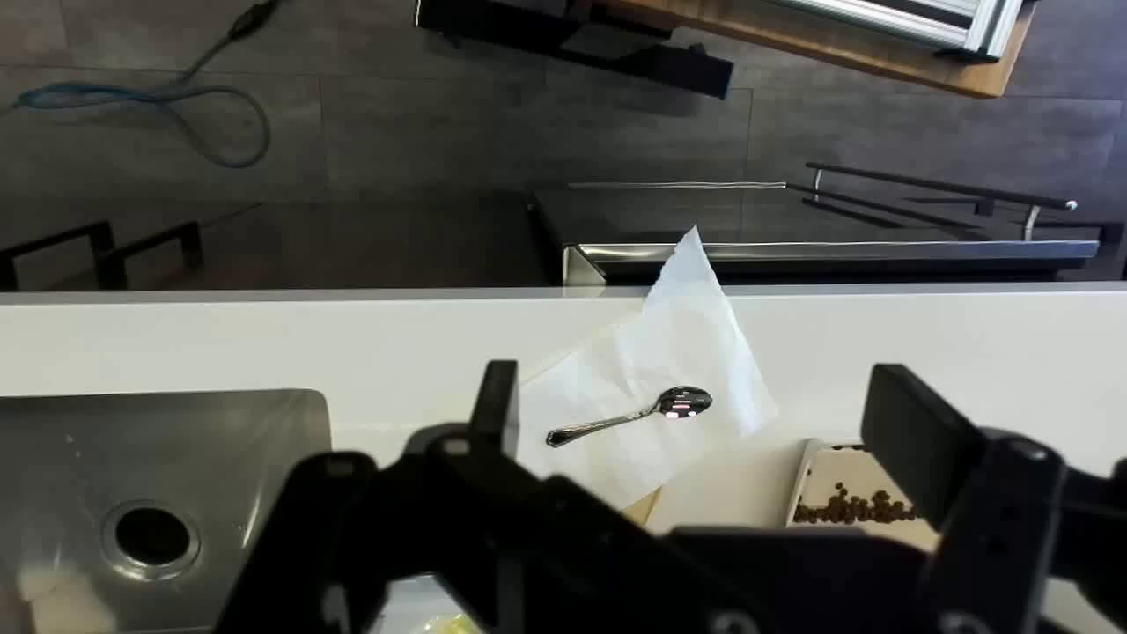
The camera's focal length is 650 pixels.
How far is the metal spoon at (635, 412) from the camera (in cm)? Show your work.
True size ≈ 16.7 cm
Opposite edges: (548, 432), (710, 395)
Size in pixels = √((710 − 548)² + (432 − 395)²) = 166 px
Depth = focal length × true size ÷ size in pixels = 650 × 16.7 ÷ 166 = 65.4 cm
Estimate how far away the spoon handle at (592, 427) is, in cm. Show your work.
True size ≈ 11.5 cm
Opposite edges: (546, 441), (655, 409)
Size in pixels = √((655 − 546)² + (441 − 409)²) = 114 px
Depth = focal length × true size ÷ size in pixels = 650 × 11.5 ÷ 114 = 65.6 cm
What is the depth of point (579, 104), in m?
1.36
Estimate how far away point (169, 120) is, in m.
1.33
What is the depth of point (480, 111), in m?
1.35
